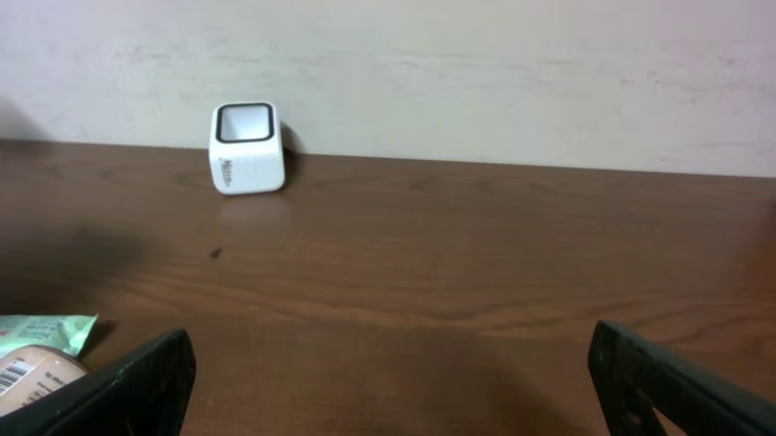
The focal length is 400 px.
Q: By how much, and which way, is the green-and-white pack off to the side of the gripper in meters? Return JSON. Use signs: + is right.
A: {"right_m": -0.233}
Q: How deep is the green-and-white pack relative to the fingertips, in the gripper's pointing direction in meters? Return JSON.
A: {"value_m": 0.144}
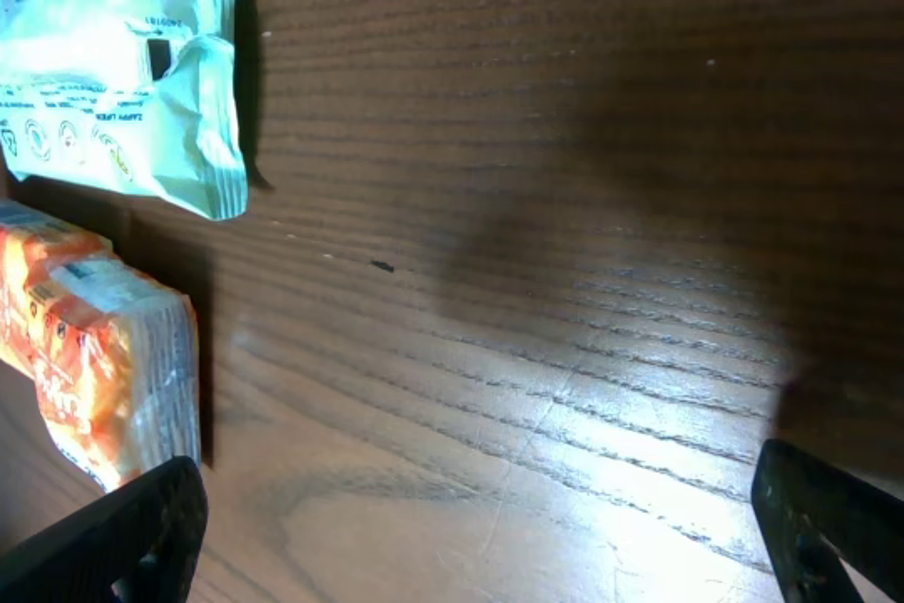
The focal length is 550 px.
Q: By how much, and which way, is the pale green plastic packet off to the side of the gripper in meters? Return JSON. Positive means right.
A: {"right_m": -0.092}
Q: How deep is the pale green plastic packet relative to the fingertips, in the gripper's pointing direction in meters? Return JSON.
A: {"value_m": 0.074}
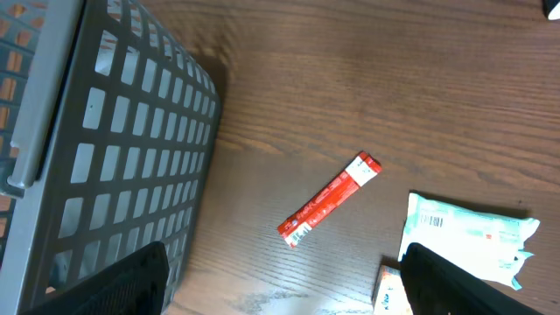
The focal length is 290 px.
Q: By how much, and which way, is the red stick packet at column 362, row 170 off to the side of the gripper in meters? Return JSON. Count right as positive.
A: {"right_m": 0.104}
Q: How deep is the red stick packet relative to the fingertips, in the gripper's pointing direction in meters? Return JSON.
A: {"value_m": 0.250}
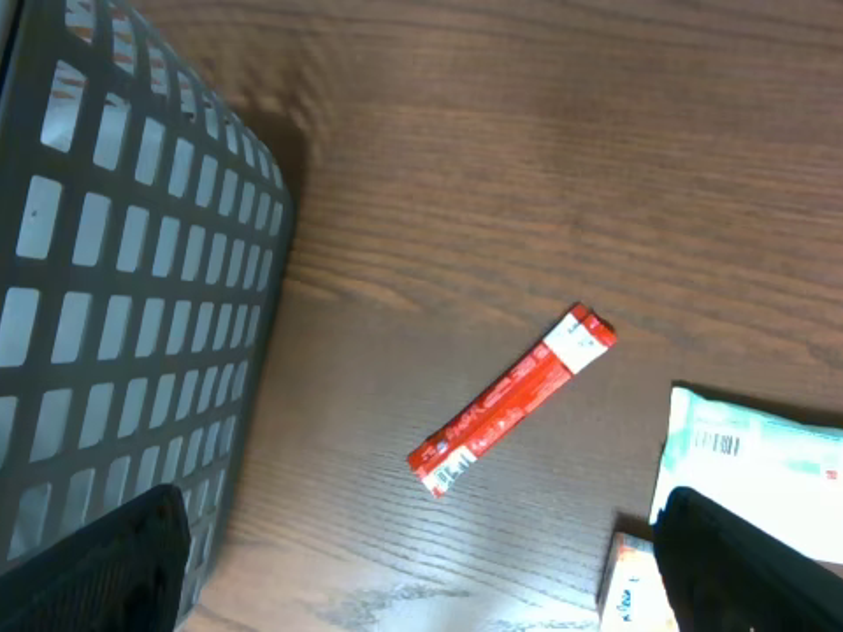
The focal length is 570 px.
Q: By how much, and which way, is the barcode at column 715, row 441 off to the side of the gripper in meters? Return JSON. Use signs: + is right.
A: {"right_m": 0.177}
Q: How deep is the red stick packet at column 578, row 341 relative to the fingertips, in the gripper's pointing direction in meters? Return JSON.
A: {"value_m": 0.250}
